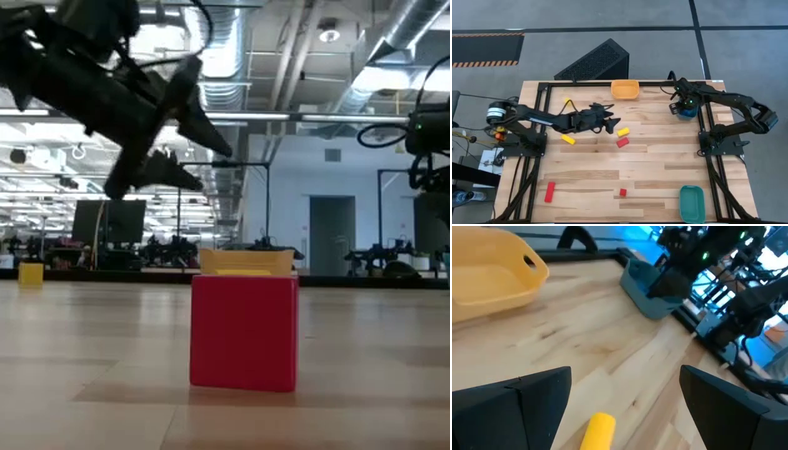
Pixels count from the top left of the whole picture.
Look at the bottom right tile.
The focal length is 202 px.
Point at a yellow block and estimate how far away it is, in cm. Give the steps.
Pixel: (599, 431)
Edges: (587, 429), (613, 438)
Span in the image = sqrt((613 - 587)**2 + (438 - 429)**2) = 28 px
Real span ~ 3.0 cm
Distance = focal length * real span / span in the image = 202 * 3.0 / 28 = 21.6 cm
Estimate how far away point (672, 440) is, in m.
0.28
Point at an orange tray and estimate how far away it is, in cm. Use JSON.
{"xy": [475, 278], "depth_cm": 27.8}
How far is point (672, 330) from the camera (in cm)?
48.8
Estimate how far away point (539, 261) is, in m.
0.29
